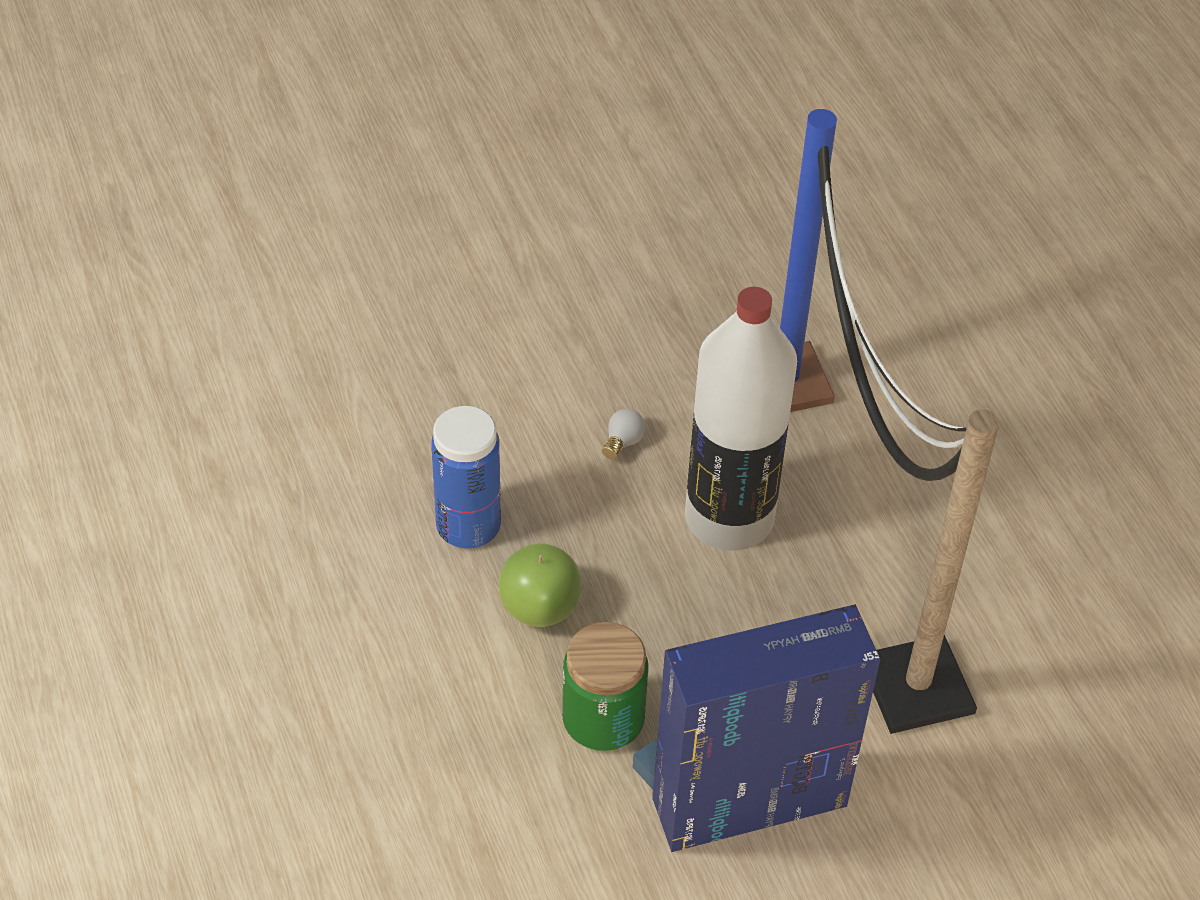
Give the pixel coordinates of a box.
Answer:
(762,726)

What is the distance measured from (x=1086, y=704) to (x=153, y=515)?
90.3cm

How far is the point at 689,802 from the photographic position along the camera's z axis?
6.127 feet

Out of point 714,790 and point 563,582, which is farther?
point 563,582

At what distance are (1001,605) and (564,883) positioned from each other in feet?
1.666

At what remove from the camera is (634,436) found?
2188mm

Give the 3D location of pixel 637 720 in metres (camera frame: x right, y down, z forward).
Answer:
(0.033, 0.241, 1.972)

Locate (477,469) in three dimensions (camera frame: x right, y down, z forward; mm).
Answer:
(-112, 18, 2028)

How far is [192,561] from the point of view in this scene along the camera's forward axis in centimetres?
211.1

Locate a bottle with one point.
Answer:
[740,426]

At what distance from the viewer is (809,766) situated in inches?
74.06

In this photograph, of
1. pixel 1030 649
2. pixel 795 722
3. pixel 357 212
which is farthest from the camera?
pixel 357 212

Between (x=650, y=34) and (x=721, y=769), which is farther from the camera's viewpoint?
(x=650, y=34)

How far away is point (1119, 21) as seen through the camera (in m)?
2.630

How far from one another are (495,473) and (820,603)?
0.333 meters

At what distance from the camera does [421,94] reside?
2522 millimetres

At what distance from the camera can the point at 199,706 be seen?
2011 millimetres

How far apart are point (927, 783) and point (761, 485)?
1.024 feet

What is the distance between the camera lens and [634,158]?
2466 mm
